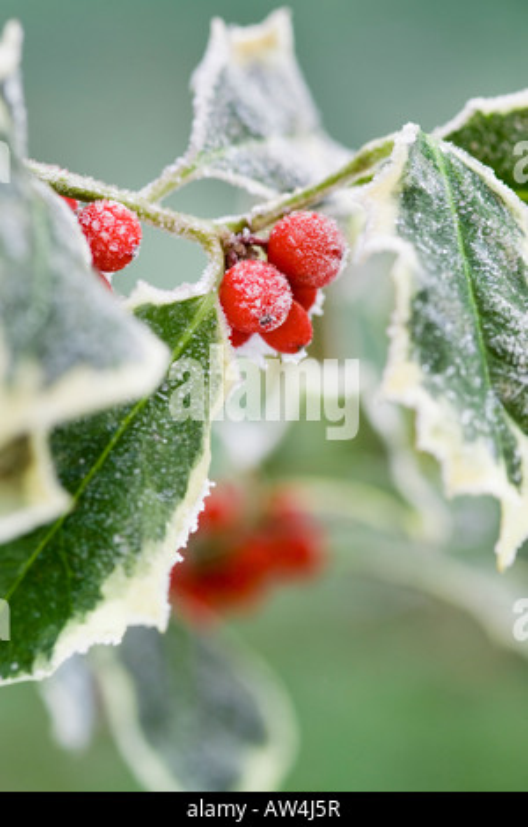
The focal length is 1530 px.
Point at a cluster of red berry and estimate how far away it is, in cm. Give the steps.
Pixel: (245, 551)
Edge pixels: (171, 595), (308, 514)
Apparent span = √((308 - 171)² + (595 - 514)²) = 159 px
Real span ≈ 2.3 cm
Distance = focal length · real span / apparent span = 1530 · 2.3 / 159 = 22.1 cm
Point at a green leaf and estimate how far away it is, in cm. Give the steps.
Pixel: (196, 713)
Edge pixels: (104, 660), (287, 766)
Apparent span = √((287 - 104)² + (766 - 660)²) = 211 px
Real span ≈ 2.9 cm
Distance = focal length · real span / apparent span = 1530 · 2.9 / 211 = 21.0 cm
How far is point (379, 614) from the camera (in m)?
0.264
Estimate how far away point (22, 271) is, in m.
0.118
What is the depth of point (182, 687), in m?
0.212
